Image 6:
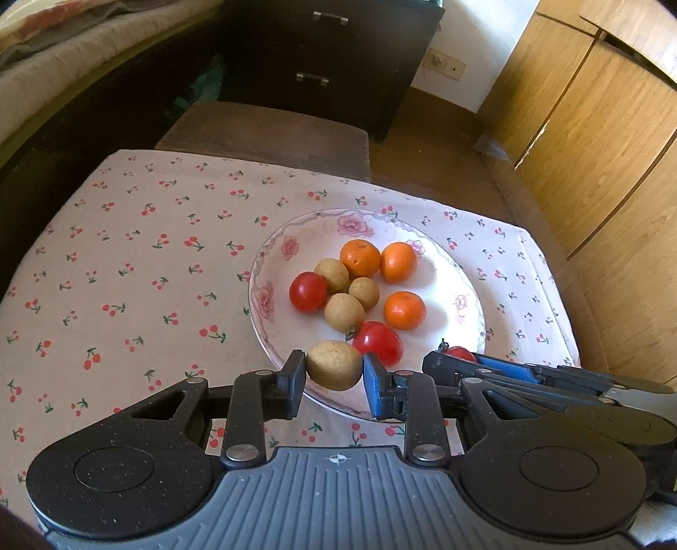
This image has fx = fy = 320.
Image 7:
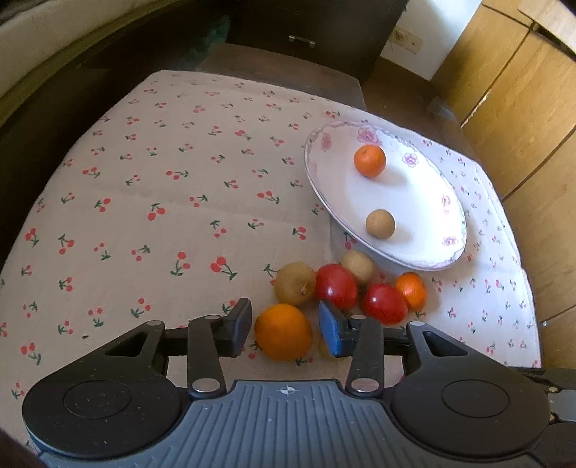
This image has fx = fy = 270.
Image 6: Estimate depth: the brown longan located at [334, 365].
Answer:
14.3 centimetres, roughly.
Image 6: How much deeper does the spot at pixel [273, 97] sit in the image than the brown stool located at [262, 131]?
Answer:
39.7 centimetres farther.
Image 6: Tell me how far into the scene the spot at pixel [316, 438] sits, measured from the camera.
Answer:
I'd say 18.8 centimetres.
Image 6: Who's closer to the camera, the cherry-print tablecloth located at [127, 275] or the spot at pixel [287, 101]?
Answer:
The cherry-print tablecloth located at [127, 275] sits closer.
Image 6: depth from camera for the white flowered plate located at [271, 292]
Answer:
It's 21.9 centimetres away.
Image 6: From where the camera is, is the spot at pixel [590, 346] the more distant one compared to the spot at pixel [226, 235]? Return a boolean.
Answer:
True
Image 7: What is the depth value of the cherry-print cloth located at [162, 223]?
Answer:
Close to 18.3 centimetres.
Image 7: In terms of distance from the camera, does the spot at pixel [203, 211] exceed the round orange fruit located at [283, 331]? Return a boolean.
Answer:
True
